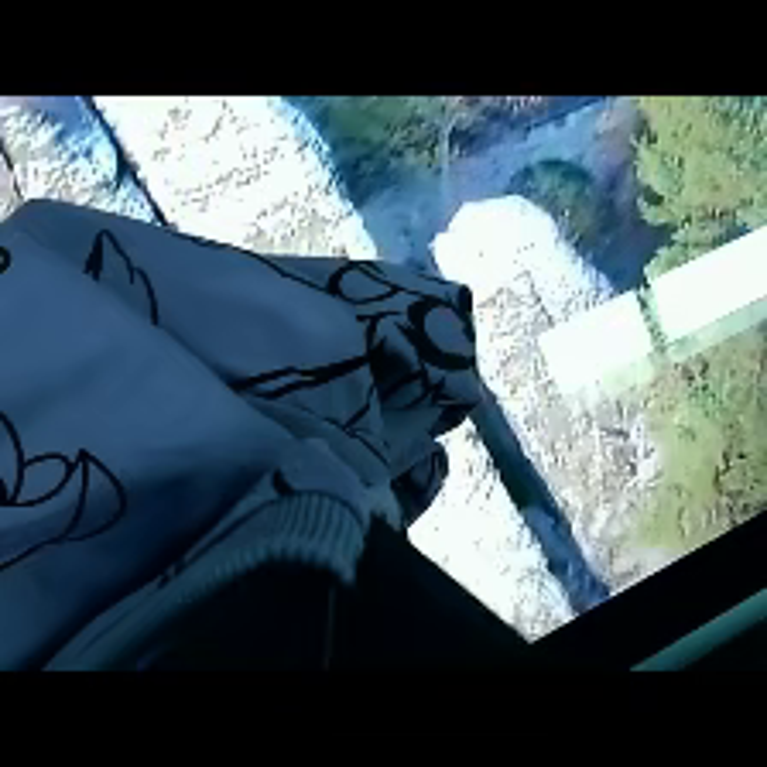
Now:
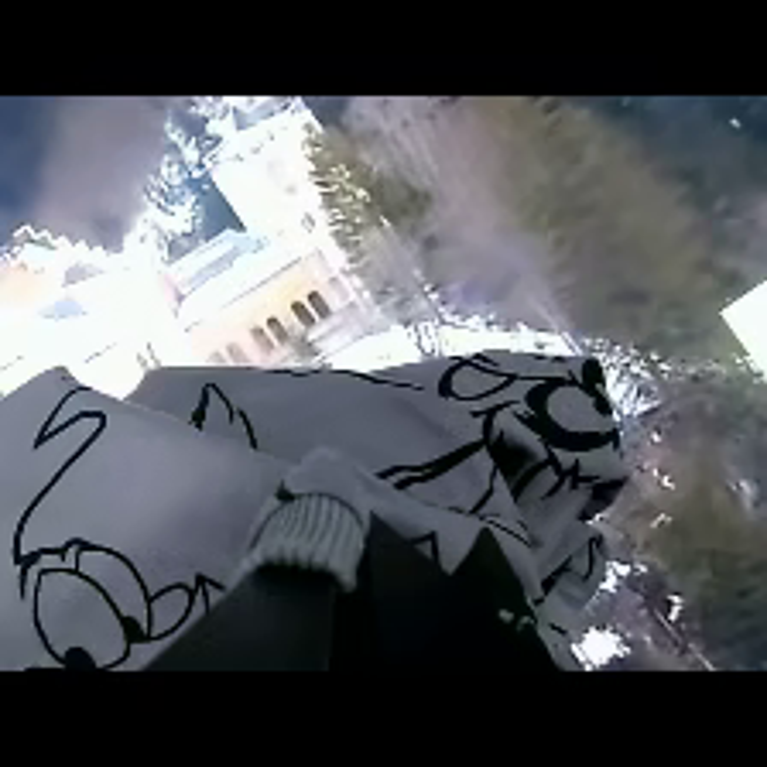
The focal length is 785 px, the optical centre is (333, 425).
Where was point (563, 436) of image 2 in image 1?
[434, 353]
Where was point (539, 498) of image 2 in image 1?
[400, 407]
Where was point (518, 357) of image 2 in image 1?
[404, 271]
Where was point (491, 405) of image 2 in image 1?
[375, 312]
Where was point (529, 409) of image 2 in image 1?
[408, 321]
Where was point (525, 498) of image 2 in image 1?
[389, 404]
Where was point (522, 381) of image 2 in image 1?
[404, 294]
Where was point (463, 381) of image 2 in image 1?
[352, 284]
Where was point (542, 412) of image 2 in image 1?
[420, 327]
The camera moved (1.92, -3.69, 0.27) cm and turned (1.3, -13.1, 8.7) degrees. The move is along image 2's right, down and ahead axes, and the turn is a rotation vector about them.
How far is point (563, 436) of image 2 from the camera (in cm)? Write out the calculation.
In image 1: (434, 353)
Lens distortion: small
With the camera's turn undone = (434, 353) rotated by (-1.3, 13.1, -8.7) degrees = (613, 338)
Parallax in y = 338 - 436 = -98 px
Pixels from centre = 338 - 425 = -87 px
Depth = (focal length * move down - pixels from centre * move ahead) / parallax = (785 * (-3.69) - (-87) * 0.27) / (-98) = (-2896.65 - (-23.49)) / (-98) = -2873.16 / (-98) = 29.3 cm
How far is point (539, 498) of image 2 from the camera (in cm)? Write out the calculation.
In image 1: (400, 407)
Lens distortion: small
With the camera's turn undone = (400, 407) rotated by (-1.3, 13.1, -8.7) degrees = (585, 400)
Parallax in y = 400 - 498 = -98 px
Pixels from centre = 400 - 425 = -25 px
Depth = (focal length * move down - pixels from centre * move ahead) / parallax = (785 * (-3.69) - (-25) * 0.27) / (-98) = (-2896.65 - (-6.75)) / (-98) = -2889.9 / (-98) = 29.5 cm
